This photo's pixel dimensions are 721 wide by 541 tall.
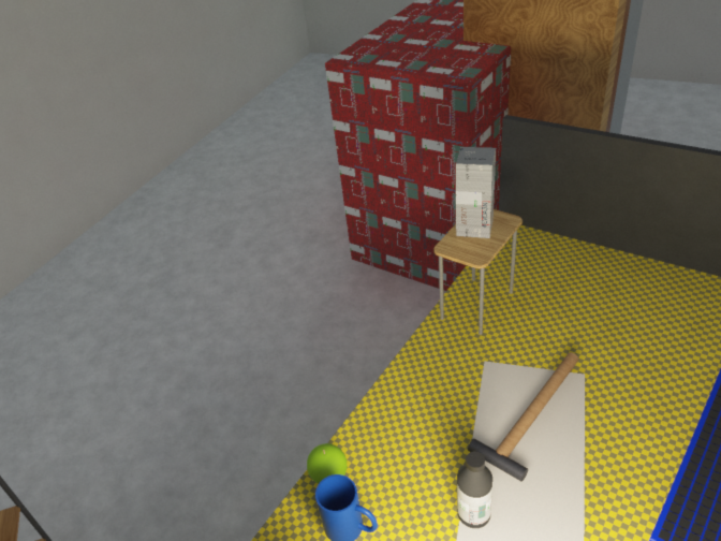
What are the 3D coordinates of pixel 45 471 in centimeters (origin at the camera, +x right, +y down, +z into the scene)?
(-102.0, 65.3, 203.4)

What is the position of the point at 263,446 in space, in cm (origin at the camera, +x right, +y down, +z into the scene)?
(-30.9, 55.8, 204.0)

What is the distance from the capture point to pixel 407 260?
2.528 metres

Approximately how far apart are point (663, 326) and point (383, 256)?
1284 millimetres

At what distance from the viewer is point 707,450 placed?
47.14 inches

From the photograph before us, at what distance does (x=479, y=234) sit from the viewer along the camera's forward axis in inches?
55.31

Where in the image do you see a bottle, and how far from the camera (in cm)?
[474, 492], 105.9 cm

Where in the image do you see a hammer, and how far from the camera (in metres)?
(524, 424), 1.257 metres

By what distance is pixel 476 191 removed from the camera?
1.337 meters

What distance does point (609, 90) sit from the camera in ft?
6.784

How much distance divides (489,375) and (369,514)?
444 mm

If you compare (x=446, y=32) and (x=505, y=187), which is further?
(x=446, y=32)

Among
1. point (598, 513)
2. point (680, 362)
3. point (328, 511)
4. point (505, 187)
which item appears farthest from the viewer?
point (505, 187)

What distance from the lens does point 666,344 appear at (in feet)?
4.637

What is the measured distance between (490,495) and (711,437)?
446mm

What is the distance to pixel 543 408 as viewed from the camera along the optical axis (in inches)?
51.11

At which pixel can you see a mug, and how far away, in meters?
(337, 499), 1.162 meters

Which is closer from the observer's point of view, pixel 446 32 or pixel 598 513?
pixel 598 513

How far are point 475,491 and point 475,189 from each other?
59.2 centimetres

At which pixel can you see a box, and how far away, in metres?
(474,191), 1.338 metres

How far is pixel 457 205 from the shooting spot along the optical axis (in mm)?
1371
